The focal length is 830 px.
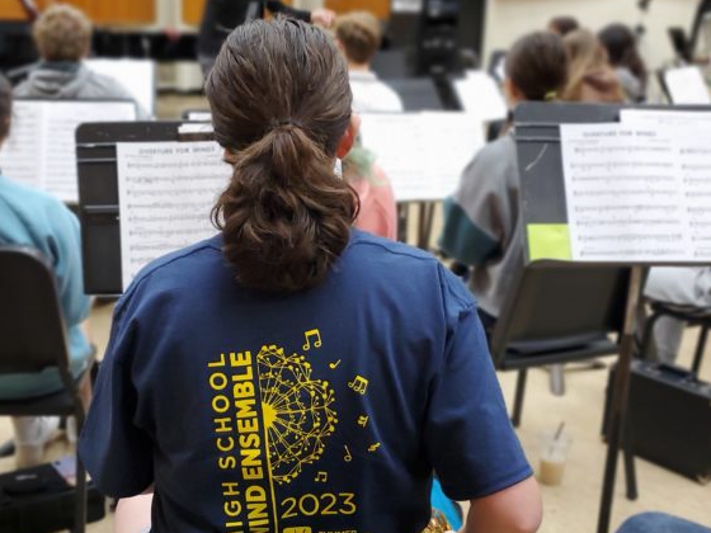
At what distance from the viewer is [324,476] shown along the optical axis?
111cm

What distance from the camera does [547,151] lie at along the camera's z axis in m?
1.89

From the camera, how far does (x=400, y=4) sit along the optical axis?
414 inches

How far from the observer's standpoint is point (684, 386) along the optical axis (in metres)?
3.04

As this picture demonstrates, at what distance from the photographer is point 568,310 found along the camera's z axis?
2.63 meters

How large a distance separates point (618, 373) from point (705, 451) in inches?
40.1

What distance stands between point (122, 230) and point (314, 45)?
910mm

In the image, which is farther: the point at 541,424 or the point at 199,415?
the point at 541,424

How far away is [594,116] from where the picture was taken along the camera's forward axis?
1922 mm

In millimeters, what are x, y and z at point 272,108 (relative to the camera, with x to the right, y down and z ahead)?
(-108, -203, 1066)

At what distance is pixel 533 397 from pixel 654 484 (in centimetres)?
72

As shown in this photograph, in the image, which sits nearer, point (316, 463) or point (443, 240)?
point (316, 463)

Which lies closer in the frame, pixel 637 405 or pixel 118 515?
pixel 118 515

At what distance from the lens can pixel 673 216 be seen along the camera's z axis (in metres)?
1.93

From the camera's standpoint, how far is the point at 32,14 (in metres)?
6.82

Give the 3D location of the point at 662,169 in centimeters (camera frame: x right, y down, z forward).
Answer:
(68, -22, 193)

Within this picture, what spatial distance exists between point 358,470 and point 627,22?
31.9ft

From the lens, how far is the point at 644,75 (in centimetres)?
612

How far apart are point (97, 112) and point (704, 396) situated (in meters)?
2.38

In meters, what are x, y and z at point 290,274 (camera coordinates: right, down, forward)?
(-0.08, 0.01, 1.04)

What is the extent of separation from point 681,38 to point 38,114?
6.99 m

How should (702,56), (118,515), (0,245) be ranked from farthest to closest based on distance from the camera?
(702,56), (0,245), (118,515)

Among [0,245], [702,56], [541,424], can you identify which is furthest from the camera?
[702,56]
